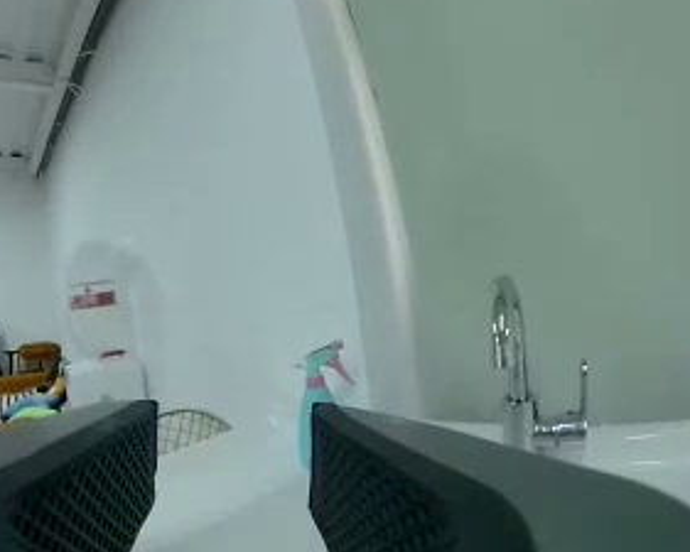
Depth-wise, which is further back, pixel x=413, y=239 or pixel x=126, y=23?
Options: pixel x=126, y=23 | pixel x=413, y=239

pixel x=126, y=23

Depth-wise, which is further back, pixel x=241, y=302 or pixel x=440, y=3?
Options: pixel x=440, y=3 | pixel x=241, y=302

pixel x=241, y=302

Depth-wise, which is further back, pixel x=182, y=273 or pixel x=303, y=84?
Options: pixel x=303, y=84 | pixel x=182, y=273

pixel x=182, y=273

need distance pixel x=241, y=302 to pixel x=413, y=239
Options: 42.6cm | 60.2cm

42.6cm

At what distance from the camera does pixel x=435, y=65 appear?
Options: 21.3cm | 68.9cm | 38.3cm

68.9cm

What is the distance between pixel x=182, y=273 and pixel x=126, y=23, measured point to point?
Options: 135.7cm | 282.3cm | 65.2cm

135.7cm

